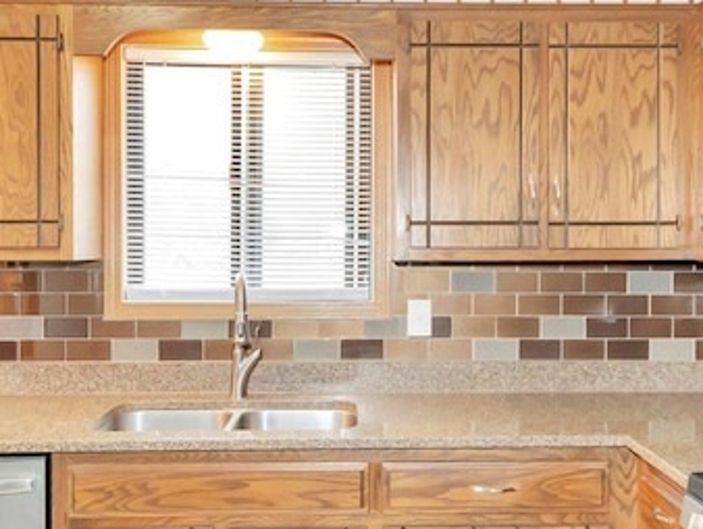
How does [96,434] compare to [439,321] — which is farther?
[439,321]

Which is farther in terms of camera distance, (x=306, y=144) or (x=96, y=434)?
(x=306, y=144)

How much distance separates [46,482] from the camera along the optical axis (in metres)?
2.26

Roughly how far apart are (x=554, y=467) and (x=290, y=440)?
699 mm

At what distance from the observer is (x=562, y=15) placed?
2688 millimetres

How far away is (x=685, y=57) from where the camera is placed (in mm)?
2681

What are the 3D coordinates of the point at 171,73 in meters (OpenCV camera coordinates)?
(-0.60, -0.64, 2.95)

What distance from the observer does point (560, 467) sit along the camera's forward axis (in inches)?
90.2

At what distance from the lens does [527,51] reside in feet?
8.80

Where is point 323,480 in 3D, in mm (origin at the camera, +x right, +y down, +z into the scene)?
(-73, 564, 2282)

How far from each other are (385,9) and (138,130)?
0.92 m

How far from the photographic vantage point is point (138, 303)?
292cm

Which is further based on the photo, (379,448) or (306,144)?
(306,144)

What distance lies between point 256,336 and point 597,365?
1.16 meters

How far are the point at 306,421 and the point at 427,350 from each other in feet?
1.55

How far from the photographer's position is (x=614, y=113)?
2.69 meters

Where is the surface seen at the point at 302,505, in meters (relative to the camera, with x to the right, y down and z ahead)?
(-0.13, 0.63, 2.28)

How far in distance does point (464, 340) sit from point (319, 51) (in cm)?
109

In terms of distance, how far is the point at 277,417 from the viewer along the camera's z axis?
280 cm

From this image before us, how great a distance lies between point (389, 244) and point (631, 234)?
76cm

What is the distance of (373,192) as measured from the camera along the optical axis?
2944mm
